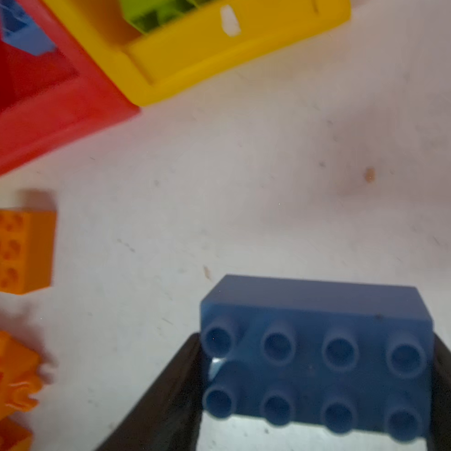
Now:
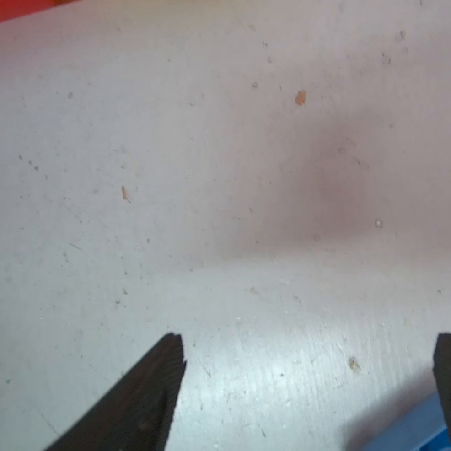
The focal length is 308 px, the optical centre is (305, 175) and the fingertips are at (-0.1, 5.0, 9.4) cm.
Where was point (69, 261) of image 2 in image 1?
[163, 335]
